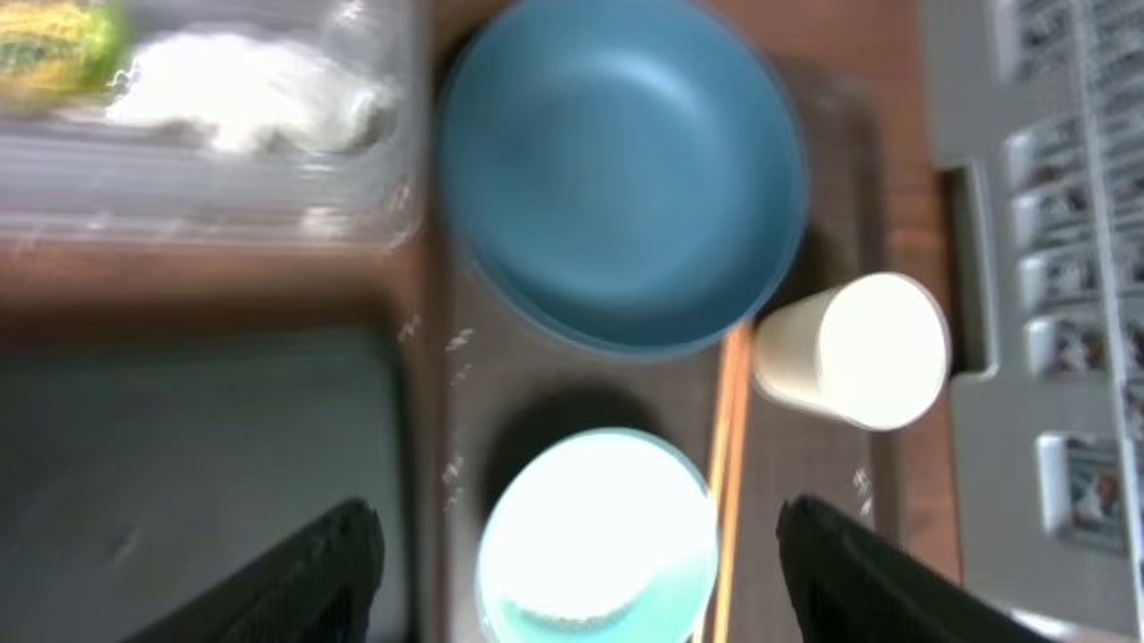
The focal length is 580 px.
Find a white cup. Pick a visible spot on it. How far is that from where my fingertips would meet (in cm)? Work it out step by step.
Where the fingertips would meet: at (570, 527), depth ≈ 9.5 cm
White cup: at (851, 347), depth ≈ 28.3 cm
Forward = object depth - fingertip depth = 28.3 - 9.5 = 18.8 cm
Right of the fingertips ≈ 13.6 cm
Down from the fingertips ≈ -2.2 cm
Total distance = sqrt(forward^2 + right^2 + down^2) = sqrt(18.8^2 + 13.6^2 + (-2.2)^2) = 23.3 cm
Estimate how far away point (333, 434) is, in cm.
29.4
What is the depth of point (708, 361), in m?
0.355
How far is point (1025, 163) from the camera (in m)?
0.359
